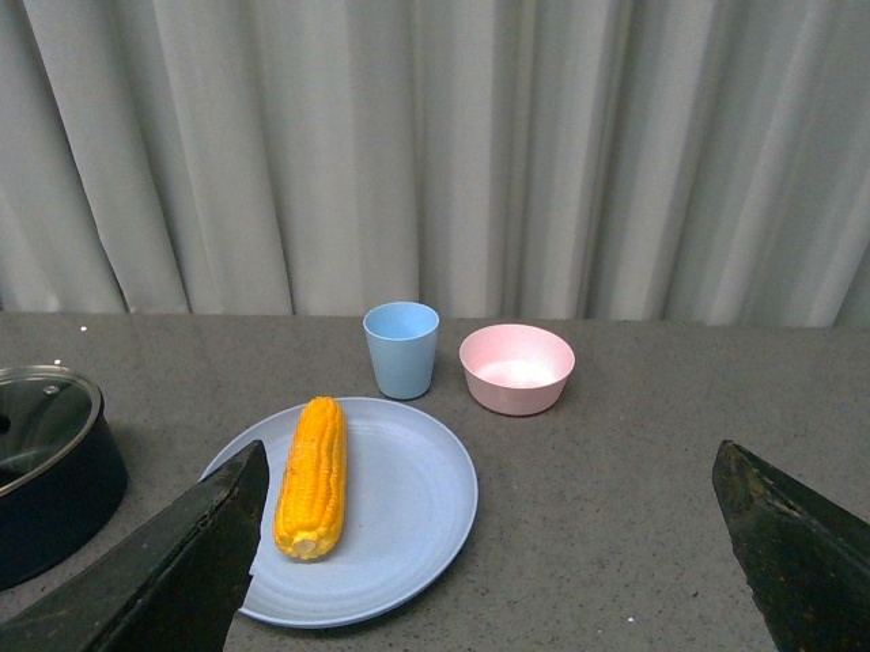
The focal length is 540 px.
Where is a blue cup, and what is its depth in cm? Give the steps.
Position in the image: (403, 326)
Edge pixels: (370, 350), (435, 350)
Apparent size = 435 - 370 = 65 px
Physical size ≈ 6.6 cm
Distance from the camera = focal length · physical size / apparent size = 540 · 6.6 / 65 = 54.8 cm
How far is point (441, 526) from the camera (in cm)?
41.8
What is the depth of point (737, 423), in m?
0.537
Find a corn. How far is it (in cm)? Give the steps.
Position in the image: (309, 512)
Edge pixels: (285, 472), (346, 484)
Apparent size = √((346 - 285)² + (484 - 472)²) = 62 px
Physical size ≈ 4.8 cm
Distance from the camera = focal length · physical size / apparent size = 540 · 4.8 / 62 = 41.8 cm
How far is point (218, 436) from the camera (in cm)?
52.6
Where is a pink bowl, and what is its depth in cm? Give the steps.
Position in the image: (518, 366)
Edge pixels: (465, 369), (571, 369)
Apparent size = 571 - 465 = 106 px
Physical size ≈ 11.3 cm
Distance from the camera = focal length · physical size / apparent size = 540 · 11.3 / 106 = 57.6 cm
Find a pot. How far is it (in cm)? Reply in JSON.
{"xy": [61, 465], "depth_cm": 38.0}
